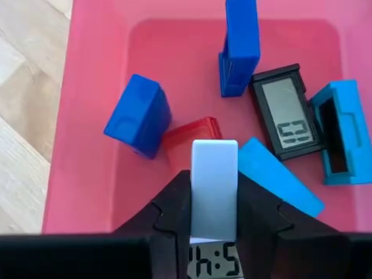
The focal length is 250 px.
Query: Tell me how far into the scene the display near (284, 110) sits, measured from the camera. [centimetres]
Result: 17 centimetres.
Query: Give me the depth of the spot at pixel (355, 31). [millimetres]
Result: 191 millimetres.
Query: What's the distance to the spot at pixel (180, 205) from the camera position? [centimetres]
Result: 7 centimetres.
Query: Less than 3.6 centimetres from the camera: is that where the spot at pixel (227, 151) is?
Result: Nope.
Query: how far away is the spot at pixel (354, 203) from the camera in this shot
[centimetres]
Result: 17 centimetres.
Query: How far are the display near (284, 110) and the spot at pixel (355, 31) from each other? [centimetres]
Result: 9 centimetres.
